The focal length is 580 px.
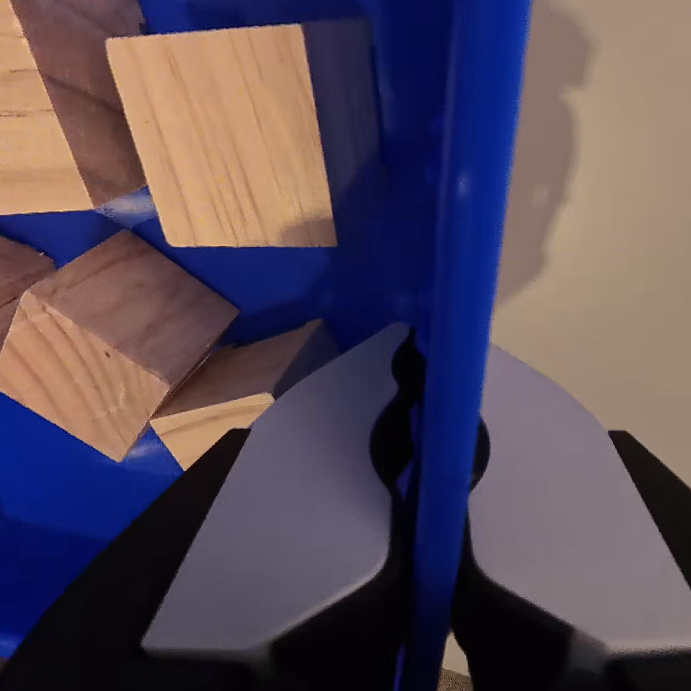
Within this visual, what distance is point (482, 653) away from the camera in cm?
7.3

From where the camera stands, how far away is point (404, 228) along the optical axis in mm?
148

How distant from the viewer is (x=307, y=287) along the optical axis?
0.17m

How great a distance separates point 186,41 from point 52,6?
0.03 metres

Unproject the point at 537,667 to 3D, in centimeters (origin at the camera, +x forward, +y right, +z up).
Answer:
(6.5, 2.3, -3.8)

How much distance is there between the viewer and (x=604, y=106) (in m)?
0.26

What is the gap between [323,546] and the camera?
7.6cm

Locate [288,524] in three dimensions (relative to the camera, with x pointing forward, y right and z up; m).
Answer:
(0.080, -0.007, -0.024)

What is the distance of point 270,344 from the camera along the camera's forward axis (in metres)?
0.17

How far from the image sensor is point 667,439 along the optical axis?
12.94 inches

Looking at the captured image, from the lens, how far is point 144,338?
6.08 inches

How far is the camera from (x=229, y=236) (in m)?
0.12

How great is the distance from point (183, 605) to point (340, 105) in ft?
0.30

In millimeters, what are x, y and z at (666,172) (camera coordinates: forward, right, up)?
(265, 157, 84)
